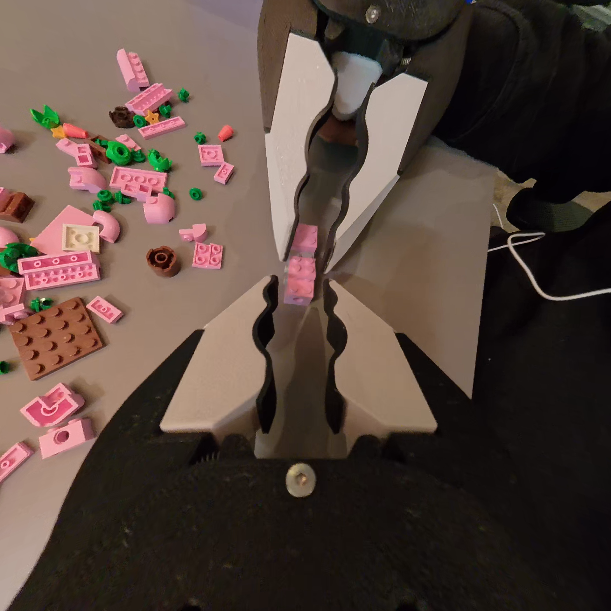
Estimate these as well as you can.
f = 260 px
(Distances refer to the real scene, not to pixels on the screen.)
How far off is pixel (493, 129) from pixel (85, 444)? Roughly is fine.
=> around 0.36 m
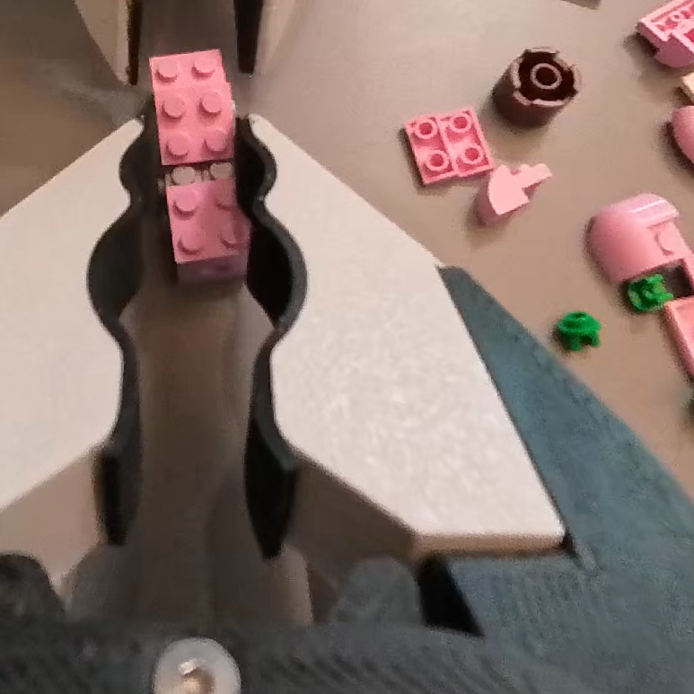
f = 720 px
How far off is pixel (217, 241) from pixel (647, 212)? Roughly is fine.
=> around 0.09 m
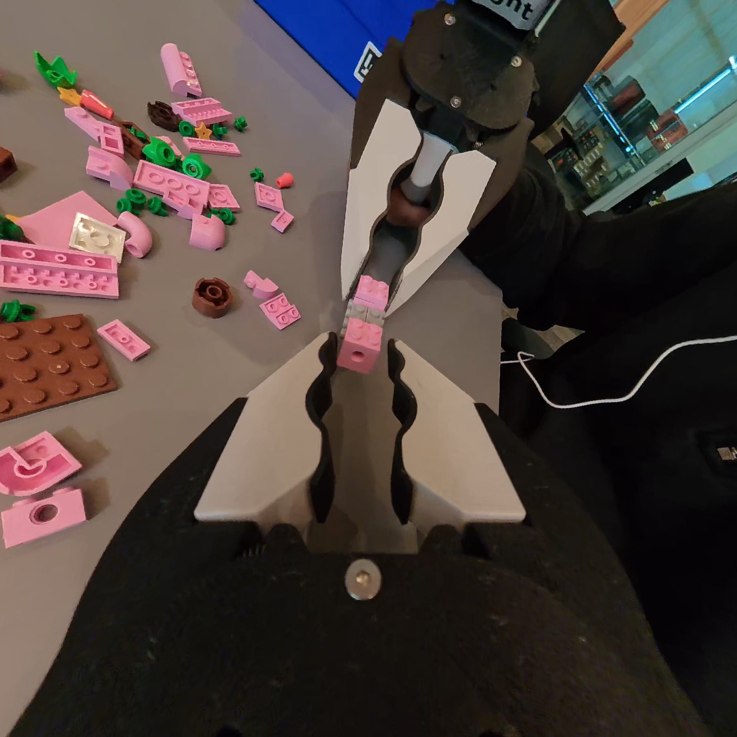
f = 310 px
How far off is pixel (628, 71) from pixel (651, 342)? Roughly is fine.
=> around 6.71 m
